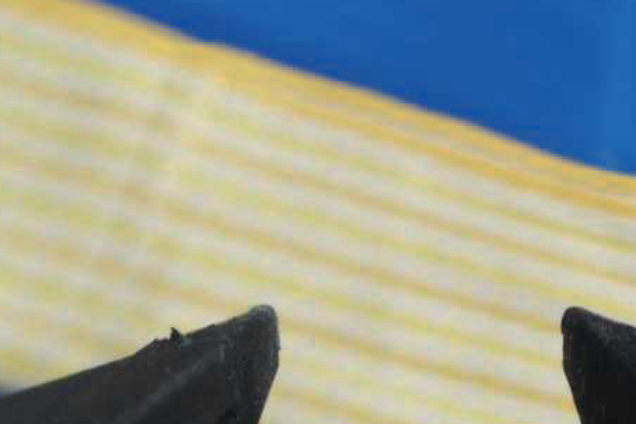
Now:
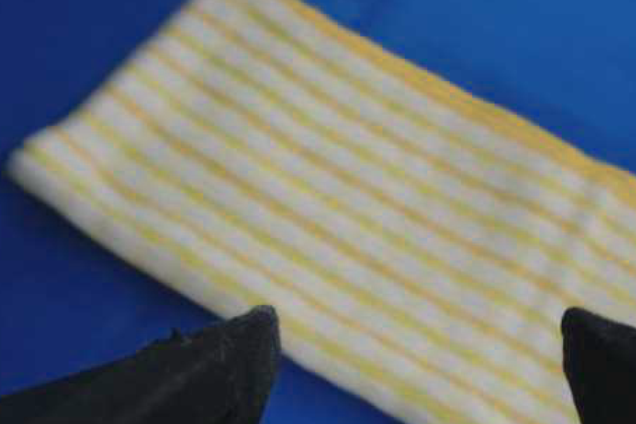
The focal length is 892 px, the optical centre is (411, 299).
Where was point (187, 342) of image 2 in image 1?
on the gripper
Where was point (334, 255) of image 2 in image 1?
out of view
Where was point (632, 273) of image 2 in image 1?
[240, 166]
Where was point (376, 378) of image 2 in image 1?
out of view
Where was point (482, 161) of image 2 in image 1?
[45, 64]
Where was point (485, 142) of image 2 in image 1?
[46, 40]
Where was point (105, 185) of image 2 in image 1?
out of view
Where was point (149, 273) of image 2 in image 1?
out of view
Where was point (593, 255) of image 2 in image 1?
[192, 153]
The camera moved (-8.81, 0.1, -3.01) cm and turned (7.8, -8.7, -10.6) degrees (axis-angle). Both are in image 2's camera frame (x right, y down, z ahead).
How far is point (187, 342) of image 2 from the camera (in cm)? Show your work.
In image 1: it moves with the camera, so can't triangulate
Depth ~ 13.5 cm
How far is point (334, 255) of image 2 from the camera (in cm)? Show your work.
In image 1: out of view, so can't triangulate
Depth ~ 30.8 cm
